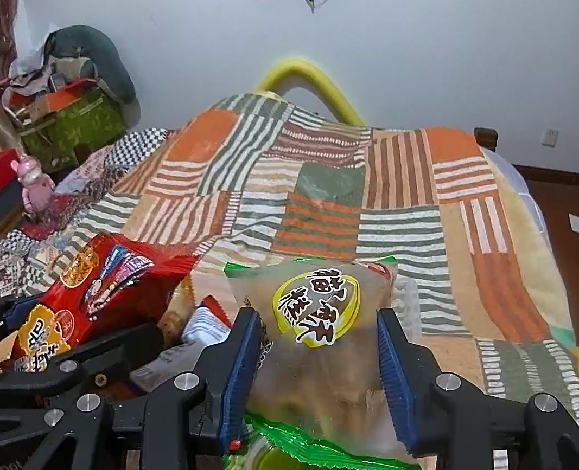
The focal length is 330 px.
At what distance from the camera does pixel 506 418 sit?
0.195ft

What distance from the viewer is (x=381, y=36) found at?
1.181 meters

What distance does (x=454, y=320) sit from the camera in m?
0.295

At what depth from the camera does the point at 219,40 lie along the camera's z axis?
131.8 centimetres

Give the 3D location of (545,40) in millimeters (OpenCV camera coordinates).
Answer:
(1100, -866, 958)

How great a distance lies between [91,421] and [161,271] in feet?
0.289

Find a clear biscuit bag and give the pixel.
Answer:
(318, 312)

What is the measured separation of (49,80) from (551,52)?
2.379 metres

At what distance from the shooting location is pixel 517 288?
1.077 feet

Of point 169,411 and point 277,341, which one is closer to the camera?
point 169,411

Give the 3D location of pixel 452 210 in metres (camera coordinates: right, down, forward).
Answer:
(0.242, -0.037, 0.458)

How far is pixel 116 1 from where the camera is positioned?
1212 mm

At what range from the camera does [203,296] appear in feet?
0.833

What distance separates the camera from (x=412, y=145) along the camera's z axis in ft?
1.932

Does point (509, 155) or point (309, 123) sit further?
point (509, 155)

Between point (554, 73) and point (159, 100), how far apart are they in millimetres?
1947

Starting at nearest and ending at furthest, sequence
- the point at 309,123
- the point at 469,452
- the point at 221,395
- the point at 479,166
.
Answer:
the point at 469,452 < the point at 221,395 < the point at 479,166 < the point at 309,123

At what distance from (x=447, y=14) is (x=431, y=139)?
3.066ft
